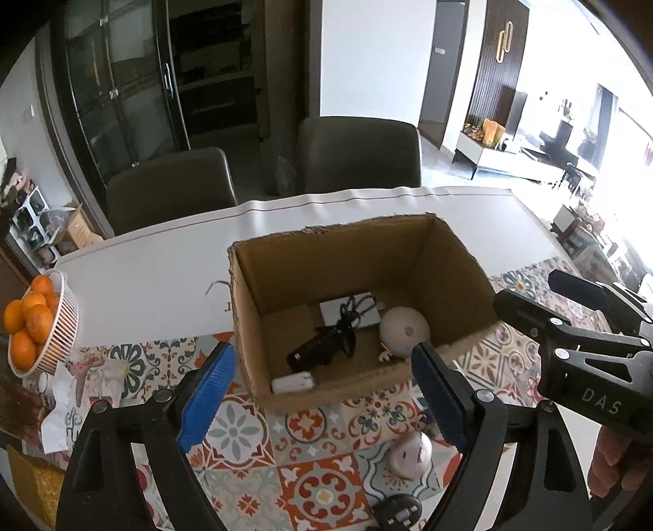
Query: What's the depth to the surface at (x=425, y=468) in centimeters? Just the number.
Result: 20.8
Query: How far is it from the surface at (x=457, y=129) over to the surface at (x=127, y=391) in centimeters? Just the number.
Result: 307.5
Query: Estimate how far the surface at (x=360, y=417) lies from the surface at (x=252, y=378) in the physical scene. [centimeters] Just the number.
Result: 17.1
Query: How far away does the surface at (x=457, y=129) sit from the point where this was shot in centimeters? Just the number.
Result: 207.9
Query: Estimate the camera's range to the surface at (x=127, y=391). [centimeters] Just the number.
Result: 26.1
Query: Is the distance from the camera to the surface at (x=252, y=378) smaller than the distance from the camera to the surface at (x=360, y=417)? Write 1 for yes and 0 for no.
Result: 1
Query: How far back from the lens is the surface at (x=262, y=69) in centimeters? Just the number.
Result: 99.7
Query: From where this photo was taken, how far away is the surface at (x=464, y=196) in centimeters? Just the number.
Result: 57.2
